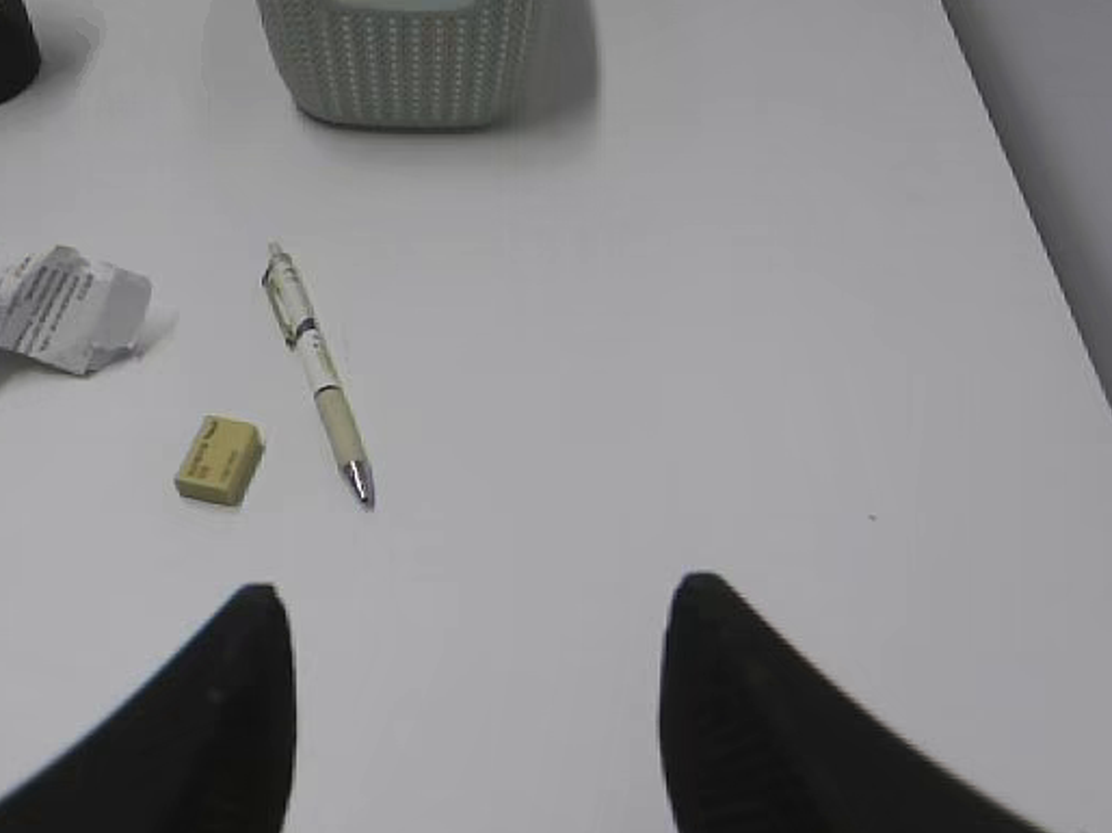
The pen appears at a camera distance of 43.2 cm.
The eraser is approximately 2.5 cm in width.
